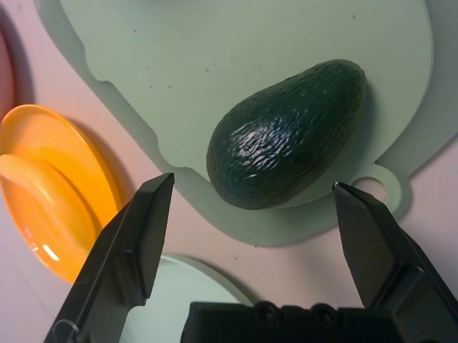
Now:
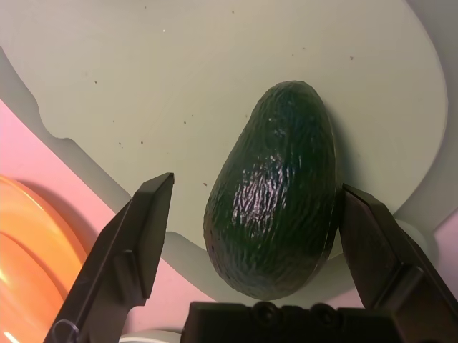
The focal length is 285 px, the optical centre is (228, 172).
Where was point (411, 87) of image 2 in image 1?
[406, 49]
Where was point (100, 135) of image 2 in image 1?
[135, 80]
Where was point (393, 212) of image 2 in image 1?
[377, 161]
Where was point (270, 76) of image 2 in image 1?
[285, 34]
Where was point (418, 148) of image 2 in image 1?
[405, 105]
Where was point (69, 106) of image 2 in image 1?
[109, 53]
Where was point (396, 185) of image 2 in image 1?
[382, 137]
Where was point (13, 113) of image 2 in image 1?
[62, 58]
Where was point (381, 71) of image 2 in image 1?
[381, 32]
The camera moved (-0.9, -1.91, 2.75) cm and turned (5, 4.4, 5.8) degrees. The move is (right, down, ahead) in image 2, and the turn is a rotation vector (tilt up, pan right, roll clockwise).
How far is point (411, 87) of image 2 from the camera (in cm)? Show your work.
Same point in image 1: (406, 49)
Lens distortion: small
With the camera's turn undone = (406, 49) rotated by (-5, -4.4, -5.8) degrees = (361, 67)
Shift in x = 361 - 411 = -50 px
Pixels from centre = 361 - 228 = 133 px
Depth = (focal length × move right - pixels from centre × move ahead) / shift = (285 × (-0.9) - 133 × 2.75) / (-50) = (-256.5 - 365.75) / (-50) = -622.25 / (-50) = 12.4 cm
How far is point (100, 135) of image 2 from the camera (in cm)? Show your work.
Same point in image 1: (135, 80)
Lens distortion: small
With the camera's turn undone = (135, 80) rotated by (-5, -4.4, -5.8) degrees = (105, 115)
Shift in y = 115 - 135 = -20 px
Pixels from centre = 115 - 172 = -57 px
Depth = (focal length × move down - pixels from centre × move ahead) / shift = (285 × (-1.91) - (-57) × 2.75) / (-20) = (-544.35 - (-156.75)) / (-20) = -387.6 / (-20) = 19.4 cm
